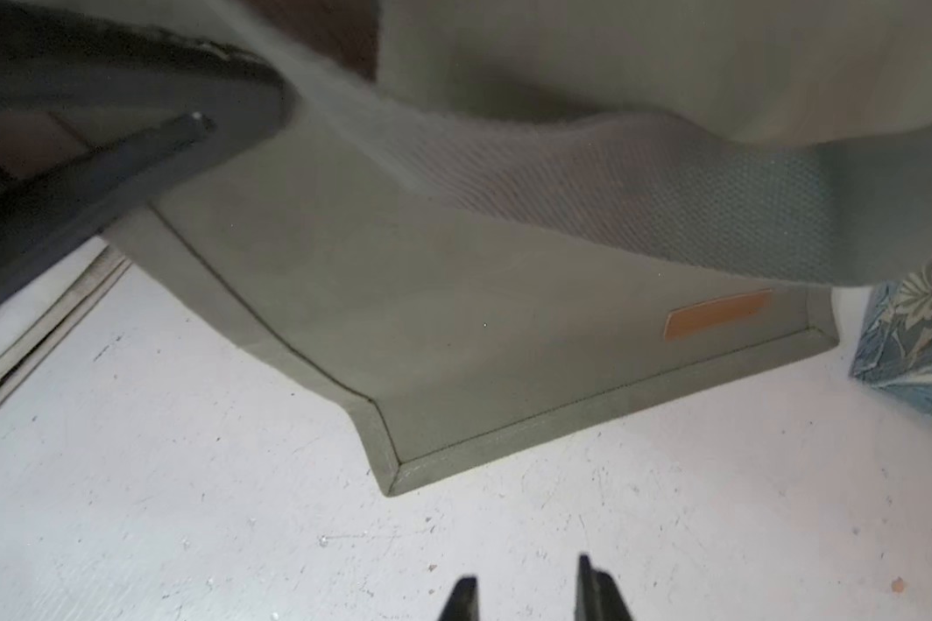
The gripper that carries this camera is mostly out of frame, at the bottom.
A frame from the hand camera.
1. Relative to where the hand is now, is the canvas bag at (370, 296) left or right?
Left
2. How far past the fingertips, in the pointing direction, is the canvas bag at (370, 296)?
10.5cm
